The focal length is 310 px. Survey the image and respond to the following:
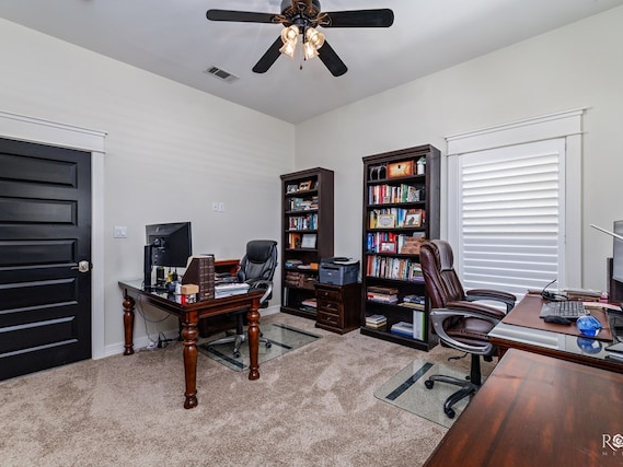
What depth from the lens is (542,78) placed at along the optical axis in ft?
9.09

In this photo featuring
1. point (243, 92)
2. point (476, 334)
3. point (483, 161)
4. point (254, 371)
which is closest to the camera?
point (476, 334)

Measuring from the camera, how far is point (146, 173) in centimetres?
333

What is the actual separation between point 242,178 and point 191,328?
8.30 feet

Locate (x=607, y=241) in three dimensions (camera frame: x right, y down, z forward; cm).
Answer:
(235, 6, 250)

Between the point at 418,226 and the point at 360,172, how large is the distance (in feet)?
3.90

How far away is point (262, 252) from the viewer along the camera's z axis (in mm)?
3339

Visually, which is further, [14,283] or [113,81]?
[113,81]

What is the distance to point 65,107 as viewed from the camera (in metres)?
2.82

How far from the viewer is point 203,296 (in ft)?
7.23

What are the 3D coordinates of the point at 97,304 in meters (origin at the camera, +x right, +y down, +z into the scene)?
(-2.04, 0.68, 3.00)

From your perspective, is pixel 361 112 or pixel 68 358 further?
pixel 361 112

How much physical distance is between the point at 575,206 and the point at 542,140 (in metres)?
0.63

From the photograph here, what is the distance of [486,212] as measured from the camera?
10.1 ft

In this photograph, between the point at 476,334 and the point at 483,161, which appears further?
the point at 483,161

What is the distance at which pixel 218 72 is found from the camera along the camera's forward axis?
3393 mm

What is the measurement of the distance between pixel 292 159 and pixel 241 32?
7.57 ft

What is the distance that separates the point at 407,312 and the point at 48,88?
4.12m

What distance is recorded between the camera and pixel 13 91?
8.46ft

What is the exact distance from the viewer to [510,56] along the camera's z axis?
2929 mm

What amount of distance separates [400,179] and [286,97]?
1.81 metres

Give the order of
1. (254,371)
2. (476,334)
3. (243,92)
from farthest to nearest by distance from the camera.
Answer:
(243,92)
(254,371)
(476,334)

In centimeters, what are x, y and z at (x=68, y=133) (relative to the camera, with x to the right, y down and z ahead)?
(-217, -89, 280)
